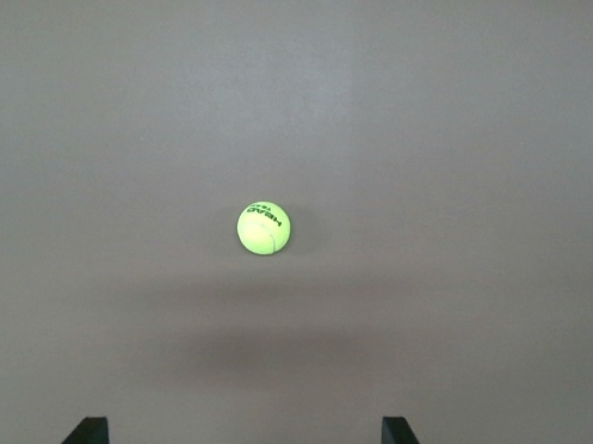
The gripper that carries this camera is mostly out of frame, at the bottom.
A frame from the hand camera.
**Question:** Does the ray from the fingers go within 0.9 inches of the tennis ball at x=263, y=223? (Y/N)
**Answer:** N.

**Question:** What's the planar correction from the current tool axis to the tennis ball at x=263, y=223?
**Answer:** Left: 0.2 inches / up: 2.3 inches.

